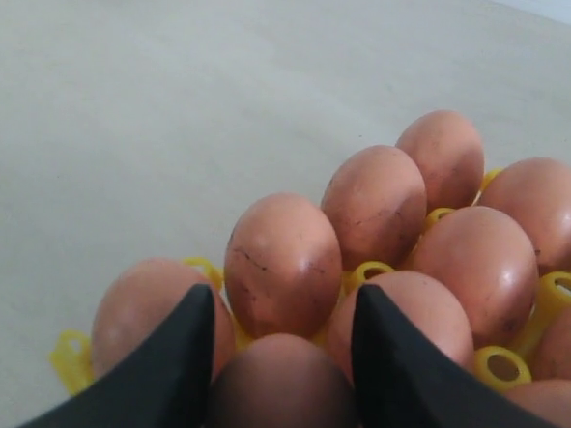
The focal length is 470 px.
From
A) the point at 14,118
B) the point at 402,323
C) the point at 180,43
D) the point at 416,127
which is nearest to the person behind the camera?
the point at 402,323

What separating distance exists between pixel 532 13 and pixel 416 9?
141 millimetres

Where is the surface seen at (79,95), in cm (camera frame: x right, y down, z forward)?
(-15.6, -9.0, 36.2)

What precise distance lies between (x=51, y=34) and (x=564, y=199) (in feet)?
1.49

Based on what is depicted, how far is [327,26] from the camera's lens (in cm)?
50.4

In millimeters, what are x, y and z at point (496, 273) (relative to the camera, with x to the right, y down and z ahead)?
(60, 17, 136)

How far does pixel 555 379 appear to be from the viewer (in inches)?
4.95

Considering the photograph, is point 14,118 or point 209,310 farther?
point 14,118

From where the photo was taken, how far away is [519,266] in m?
0.14

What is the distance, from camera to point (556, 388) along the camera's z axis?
0.11m

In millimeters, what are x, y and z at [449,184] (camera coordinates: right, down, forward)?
(68, -12, 196)

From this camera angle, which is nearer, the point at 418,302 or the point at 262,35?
the point at 418,302

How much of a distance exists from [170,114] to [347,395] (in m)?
0.28

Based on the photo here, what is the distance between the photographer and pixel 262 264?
0.452ft

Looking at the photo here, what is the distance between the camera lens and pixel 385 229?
165 mm

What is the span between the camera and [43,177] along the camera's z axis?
11.21 inches

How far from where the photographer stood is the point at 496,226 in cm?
14.7

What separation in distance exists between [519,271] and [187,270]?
0.10m

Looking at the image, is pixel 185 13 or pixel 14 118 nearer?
pixel 14 118

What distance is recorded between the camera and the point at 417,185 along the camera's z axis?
0.17 metres

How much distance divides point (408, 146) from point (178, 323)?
5.68 inches

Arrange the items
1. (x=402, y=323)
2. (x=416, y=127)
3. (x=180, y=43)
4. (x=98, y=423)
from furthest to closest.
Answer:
(x=180, y=43), (x=416, y=127), (x=402, y=323), (x=98, y=423)

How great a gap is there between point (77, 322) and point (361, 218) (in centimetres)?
13.2
